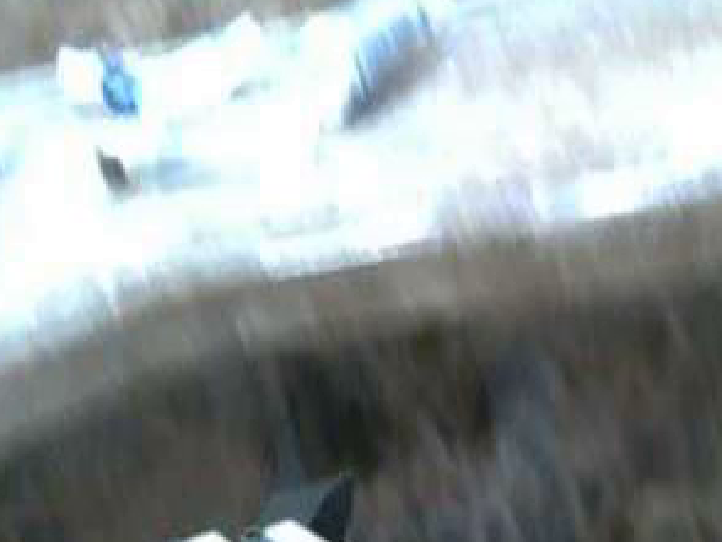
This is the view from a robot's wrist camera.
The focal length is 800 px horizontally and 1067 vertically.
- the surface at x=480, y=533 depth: 37 centimetres
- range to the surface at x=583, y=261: 26 centimetres
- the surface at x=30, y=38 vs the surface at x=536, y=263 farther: the surface at x=30, y=38
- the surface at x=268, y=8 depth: 64 centimetres
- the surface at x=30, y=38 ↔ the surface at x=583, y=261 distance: 57 centimetres
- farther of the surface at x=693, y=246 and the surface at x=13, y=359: the surface at x=13, y=359
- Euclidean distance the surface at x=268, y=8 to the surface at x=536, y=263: 42 centimetres
